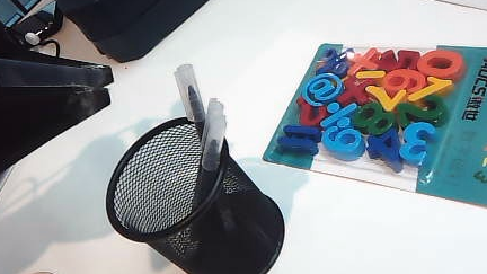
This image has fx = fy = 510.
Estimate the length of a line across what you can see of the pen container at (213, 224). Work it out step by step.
True span ≈ 12.9 cm
Edge pixels: (123, 156), (277, 255)
Apparent span = sqrt((277 - 123)^2 + (255 - 156)^2) = 183 px
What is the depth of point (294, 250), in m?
0.361
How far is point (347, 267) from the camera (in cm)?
33.6
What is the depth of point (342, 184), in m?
0.375
